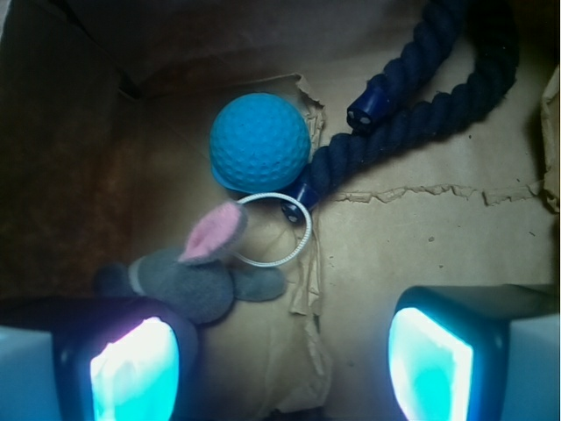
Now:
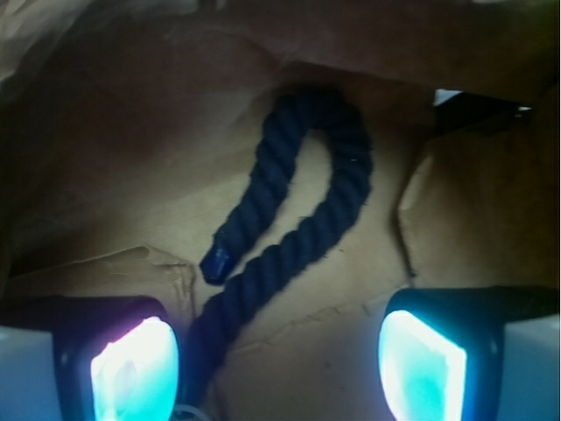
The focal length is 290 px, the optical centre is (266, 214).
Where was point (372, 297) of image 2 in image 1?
[494, 189]
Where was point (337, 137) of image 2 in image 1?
[489, 25]
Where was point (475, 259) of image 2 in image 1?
out of view
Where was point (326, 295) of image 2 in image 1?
[446, 173]
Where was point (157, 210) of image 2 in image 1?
[307, 63]
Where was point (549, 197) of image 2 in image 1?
out of view
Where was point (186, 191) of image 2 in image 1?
[336, 53]
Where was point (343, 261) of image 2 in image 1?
[470, 148]
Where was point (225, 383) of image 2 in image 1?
[327, 220]
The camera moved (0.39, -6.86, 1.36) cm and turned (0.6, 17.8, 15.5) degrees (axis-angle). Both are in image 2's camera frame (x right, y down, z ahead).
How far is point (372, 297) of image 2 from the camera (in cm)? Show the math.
In image 1: (494, 189)
Lens distortion: too large to triangulate
Estimated depth ≈ 13.1 cm
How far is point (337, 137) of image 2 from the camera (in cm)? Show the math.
In image 1: (489, 25)
Lens distortion: too large to triangulate
Estimated depth ≈ 12.5 cm
